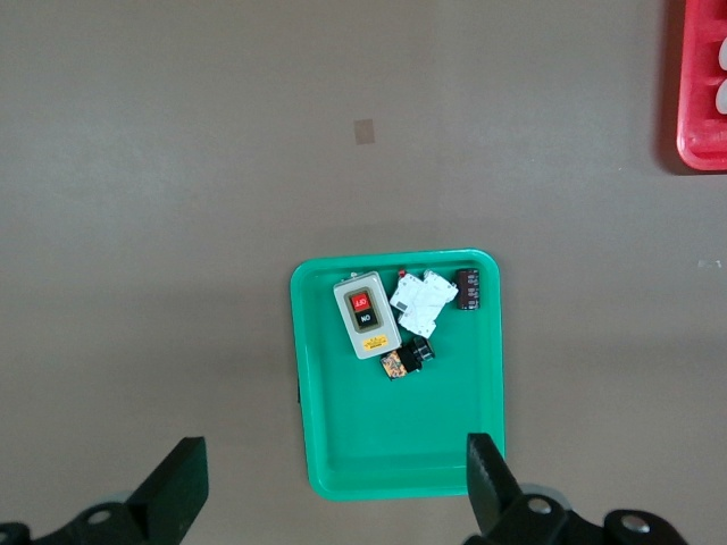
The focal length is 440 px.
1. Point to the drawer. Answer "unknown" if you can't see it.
unknown
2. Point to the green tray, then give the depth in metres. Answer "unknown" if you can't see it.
<342, 454>, 0.615 m
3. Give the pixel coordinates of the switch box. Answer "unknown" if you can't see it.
<364, 318>
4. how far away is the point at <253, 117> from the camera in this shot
0.555 m
